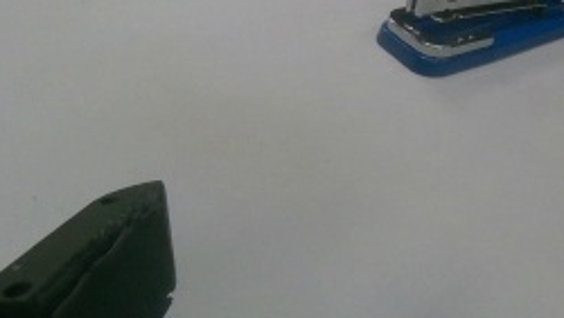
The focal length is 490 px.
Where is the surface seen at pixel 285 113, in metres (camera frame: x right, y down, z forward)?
(0.003, -0.022, 0.244)

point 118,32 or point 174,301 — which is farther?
point 118,32

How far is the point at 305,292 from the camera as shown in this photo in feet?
0.553

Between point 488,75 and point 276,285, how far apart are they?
0.180 metres

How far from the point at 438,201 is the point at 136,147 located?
0.438 feet

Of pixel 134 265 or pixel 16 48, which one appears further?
pixel 16 48

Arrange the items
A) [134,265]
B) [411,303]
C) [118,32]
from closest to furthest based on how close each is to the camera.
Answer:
1. [134,265]
2. [411,303]
3. [118,32]

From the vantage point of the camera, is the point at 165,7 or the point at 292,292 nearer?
the point at 292,292

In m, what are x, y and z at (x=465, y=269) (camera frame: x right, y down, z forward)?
(0.068, 0.041, 0.173)

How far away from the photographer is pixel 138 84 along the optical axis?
26.3cm

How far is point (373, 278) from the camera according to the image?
0.172 metres

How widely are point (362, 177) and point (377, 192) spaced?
11 mm

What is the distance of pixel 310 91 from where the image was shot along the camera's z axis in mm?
258

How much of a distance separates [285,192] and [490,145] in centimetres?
10.2

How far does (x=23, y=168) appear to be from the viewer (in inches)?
8.55

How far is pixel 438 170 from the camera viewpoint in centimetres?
21.2

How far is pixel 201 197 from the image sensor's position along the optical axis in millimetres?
203

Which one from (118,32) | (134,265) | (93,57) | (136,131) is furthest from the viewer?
(118,32)

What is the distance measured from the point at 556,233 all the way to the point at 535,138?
0.202 ft

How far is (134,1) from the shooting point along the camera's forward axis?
334mm

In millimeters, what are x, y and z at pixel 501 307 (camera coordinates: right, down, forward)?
(76, 52, 161)

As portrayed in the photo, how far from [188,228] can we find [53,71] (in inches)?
5.36

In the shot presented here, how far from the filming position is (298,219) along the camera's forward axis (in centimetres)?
19.3
